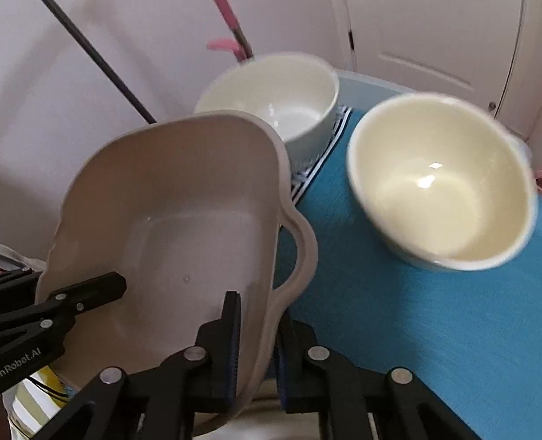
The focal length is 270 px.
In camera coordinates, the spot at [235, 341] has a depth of 8.3cm.
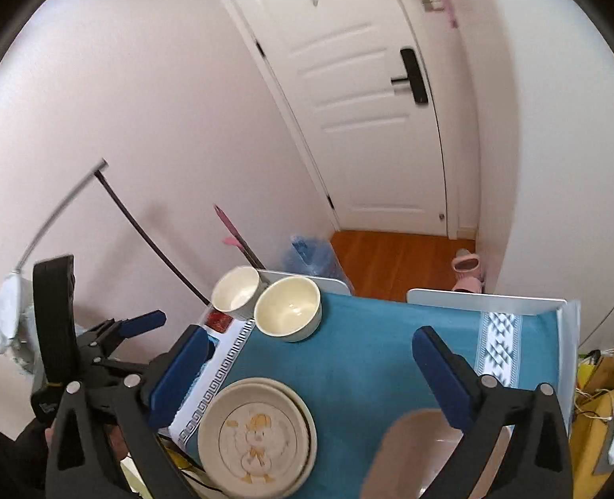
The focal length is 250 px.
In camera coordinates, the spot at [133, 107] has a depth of 53.8cm.
